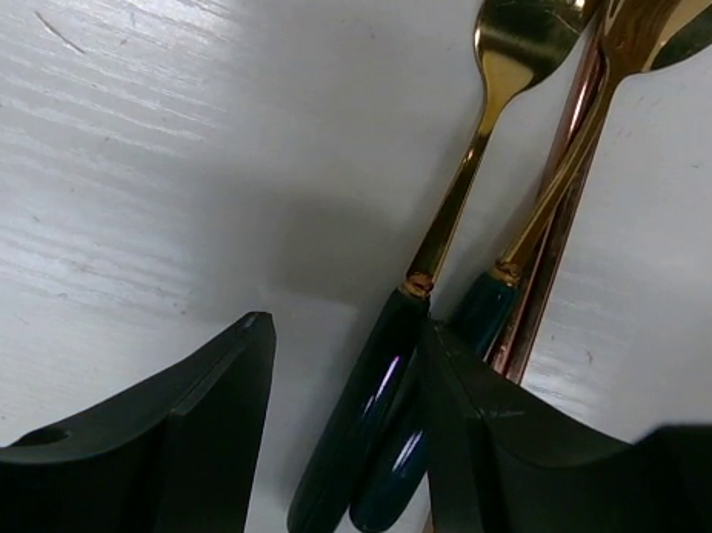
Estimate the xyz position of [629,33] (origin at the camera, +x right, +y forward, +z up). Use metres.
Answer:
(0.060, 0.130, 0.051)

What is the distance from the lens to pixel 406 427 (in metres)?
0.16

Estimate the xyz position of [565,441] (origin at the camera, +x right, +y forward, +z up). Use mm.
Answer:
(25, 73, -21)

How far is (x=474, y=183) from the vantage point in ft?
0.48

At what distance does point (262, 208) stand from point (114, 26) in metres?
0.05

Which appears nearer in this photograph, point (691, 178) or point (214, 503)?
point (214, 503)

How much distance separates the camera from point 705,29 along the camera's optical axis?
128 millimetres

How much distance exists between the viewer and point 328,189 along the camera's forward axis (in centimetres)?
14.3

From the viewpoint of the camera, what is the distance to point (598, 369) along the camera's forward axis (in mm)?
170

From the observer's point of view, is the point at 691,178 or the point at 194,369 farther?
the point at 691,178

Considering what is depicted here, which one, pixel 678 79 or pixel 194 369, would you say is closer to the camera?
pixel 194 369

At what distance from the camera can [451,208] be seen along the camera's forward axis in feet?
0.48

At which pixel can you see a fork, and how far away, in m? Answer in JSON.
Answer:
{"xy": [488, 88], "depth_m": 0.137}

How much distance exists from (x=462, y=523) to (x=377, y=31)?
0.328ft

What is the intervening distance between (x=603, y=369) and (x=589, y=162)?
0.06 m

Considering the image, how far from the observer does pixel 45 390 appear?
0.511ft

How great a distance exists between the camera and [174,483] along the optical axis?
0.08m

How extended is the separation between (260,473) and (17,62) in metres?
0.12
